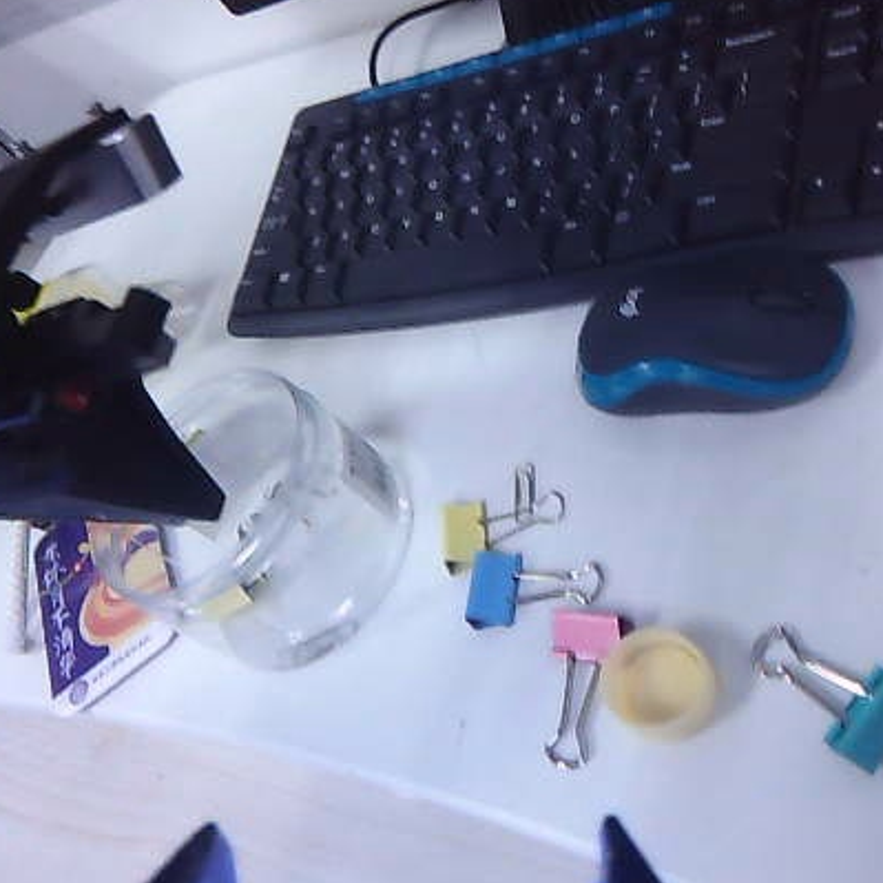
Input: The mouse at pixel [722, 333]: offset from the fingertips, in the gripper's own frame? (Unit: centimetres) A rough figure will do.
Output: Using the gripper's own axes, the move from the fingertips to the mouse at pixel [722, 333] is 7 centimetres right, 6 centimetres down and 24 centimetres forward.
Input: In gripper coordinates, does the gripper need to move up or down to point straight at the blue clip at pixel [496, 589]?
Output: To aim directly at the blue clip at pixel [496, 589], the end effector must shift, in its own frame, down.
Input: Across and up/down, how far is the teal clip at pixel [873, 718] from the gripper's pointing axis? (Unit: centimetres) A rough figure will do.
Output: Move the gripper 10 centimetres right and 12 centimetres down.
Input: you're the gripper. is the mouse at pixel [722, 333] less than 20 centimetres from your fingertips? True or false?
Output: False.
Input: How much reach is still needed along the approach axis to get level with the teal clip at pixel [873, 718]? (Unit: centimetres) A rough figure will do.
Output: Roughly 12 centimetres.
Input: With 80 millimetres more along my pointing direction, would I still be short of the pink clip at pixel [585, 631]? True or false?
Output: True.
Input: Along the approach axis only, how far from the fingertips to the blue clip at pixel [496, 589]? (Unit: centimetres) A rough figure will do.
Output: About 21 centimetres along the axis.
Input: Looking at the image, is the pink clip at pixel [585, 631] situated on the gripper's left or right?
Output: For the pink clip at pixel [585, 631], it's right.
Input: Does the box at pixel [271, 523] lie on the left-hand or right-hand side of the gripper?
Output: My answer: left.
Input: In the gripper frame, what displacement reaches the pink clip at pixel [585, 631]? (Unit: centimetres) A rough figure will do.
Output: In the gripper's frame, the offset from the fingertips to the pink clip at pixel [585, 631] is 3 centimetres right, 14 centimetres down and 18 centimetres forward.
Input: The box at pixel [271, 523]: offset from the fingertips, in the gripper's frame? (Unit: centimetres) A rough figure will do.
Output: In the end effector's own frame, reaching the box at pixel [271, 523] takes a move of 8 centimetres left, 13 centimetres down and 22 centimetres forward.
